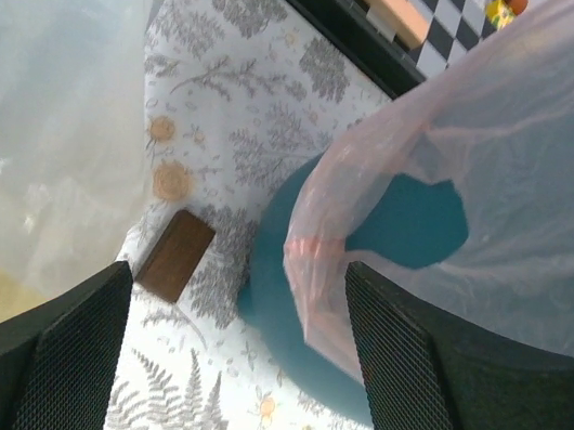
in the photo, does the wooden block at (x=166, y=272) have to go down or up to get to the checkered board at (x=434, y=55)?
up
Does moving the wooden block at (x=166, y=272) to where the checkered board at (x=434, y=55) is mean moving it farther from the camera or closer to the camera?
farther
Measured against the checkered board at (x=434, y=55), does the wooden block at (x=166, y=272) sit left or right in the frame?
left
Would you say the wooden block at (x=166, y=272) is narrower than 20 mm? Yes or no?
No
